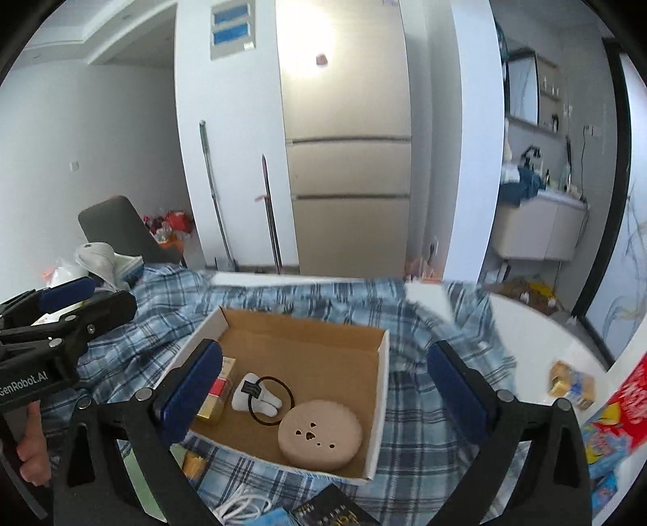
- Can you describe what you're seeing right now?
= Black gripper arms reach over a table with a blue checked cloth and an open box holding a round beige object and a white item with a black loop, with a fridge and a washbasin area in the background.
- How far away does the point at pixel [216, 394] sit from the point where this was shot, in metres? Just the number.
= 0.23
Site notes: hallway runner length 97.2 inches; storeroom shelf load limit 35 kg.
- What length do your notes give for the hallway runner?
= 97.2 inches
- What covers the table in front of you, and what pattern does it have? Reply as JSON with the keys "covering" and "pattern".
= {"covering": "cloth", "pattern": "plaid"}
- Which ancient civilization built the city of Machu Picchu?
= Machu Picchu was built by the Inca in the 15th century.
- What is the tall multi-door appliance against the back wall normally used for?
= Keeping food cold
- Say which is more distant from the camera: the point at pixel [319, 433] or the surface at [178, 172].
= surface at [178, 172]
